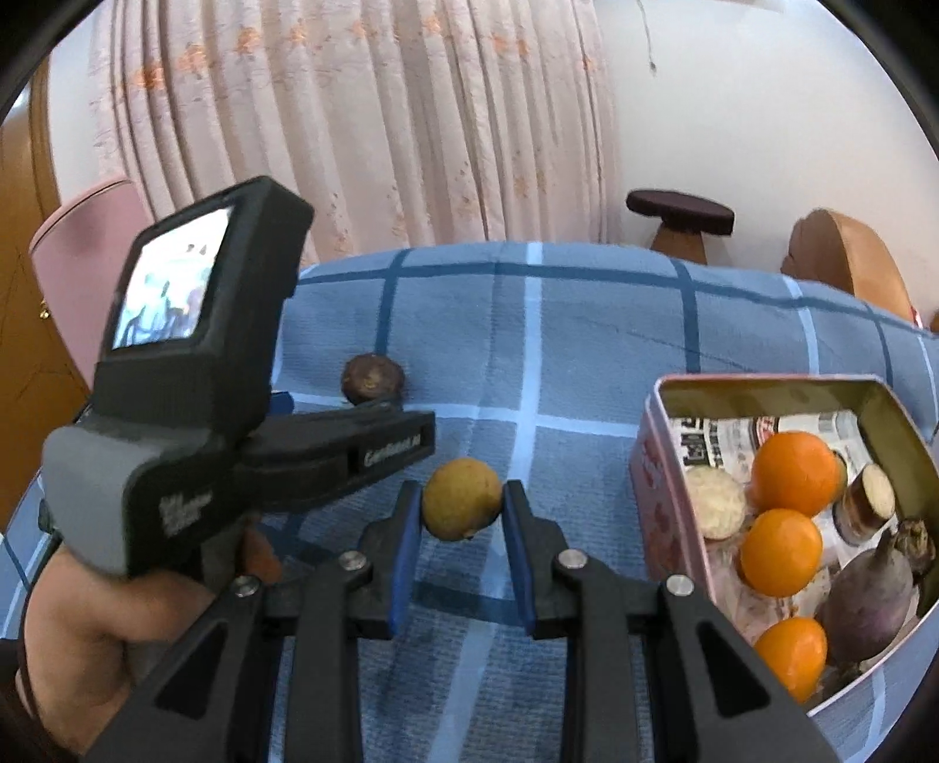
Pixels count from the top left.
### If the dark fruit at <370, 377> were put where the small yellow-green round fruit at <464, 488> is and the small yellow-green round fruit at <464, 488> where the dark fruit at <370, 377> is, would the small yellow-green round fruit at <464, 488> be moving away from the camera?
yes

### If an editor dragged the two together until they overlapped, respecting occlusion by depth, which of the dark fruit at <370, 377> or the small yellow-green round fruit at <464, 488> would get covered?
the dark fruit

